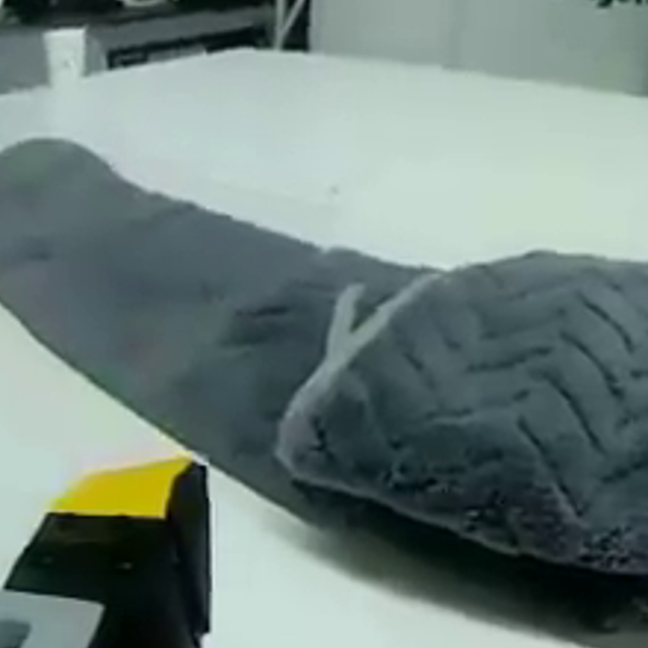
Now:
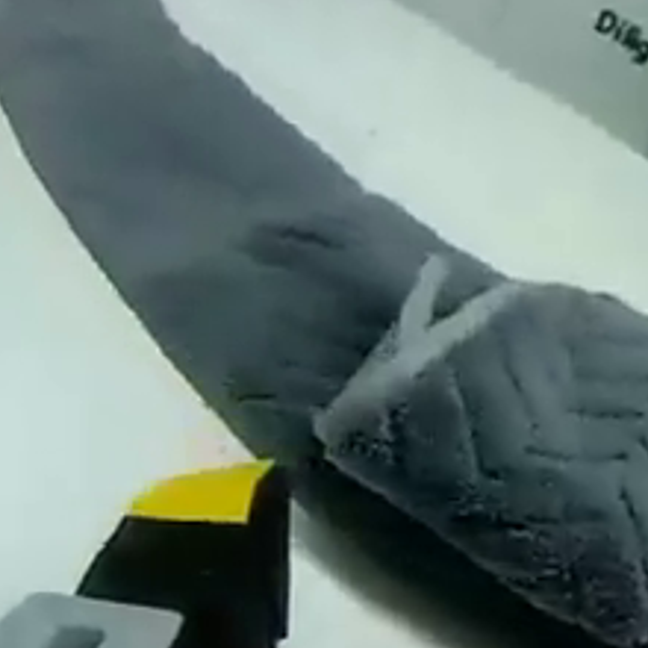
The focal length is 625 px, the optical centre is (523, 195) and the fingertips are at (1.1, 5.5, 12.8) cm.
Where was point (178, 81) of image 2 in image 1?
[137, 229]
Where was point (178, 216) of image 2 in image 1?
[164, 337]
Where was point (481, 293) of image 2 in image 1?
[388, 299]
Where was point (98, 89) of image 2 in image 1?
[74, 266]
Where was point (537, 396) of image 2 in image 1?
[436, 367]
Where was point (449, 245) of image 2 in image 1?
[397, 267]
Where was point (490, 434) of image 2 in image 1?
[394, 412]
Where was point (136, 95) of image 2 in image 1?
[105, 256]
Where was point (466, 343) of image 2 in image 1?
[368, 346]
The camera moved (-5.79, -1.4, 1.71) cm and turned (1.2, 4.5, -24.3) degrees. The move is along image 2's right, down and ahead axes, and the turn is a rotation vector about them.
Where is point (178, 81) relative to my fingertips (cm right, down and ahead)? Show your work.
In image 1: (137, 229)
Lens distortion: too large to triangulate
Depth ≈ 26.5 cm
Right of the camera ≈ -16.7 cm
Down from the camera ≈ -5.5 cm
From the fingertips = (right, down, depth) − fingertips = (-16.7, -5.5, 26.5) − (1.1, 5.5, 12.8) = (-17.8, -11.0, 13.7) cm
Between the fingers? no
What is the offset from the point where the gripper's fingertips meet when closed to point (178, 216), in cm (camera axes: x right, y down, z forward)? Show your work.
In image 1: (164, 337)
Lens distortion: too large to triangulate
Depth ≈ 19.4 cm
Right of the camera ≈ -12.0 cm
Down from the camera ≈ 0.7 cm
From the fingertips = (right, down, depth) − fingertips = (-12.0, 0.7, 19.4) − (1.1, 5.5, 12.8) = (-13.1, -4.8, 6.6) cm
Between the fingers? no
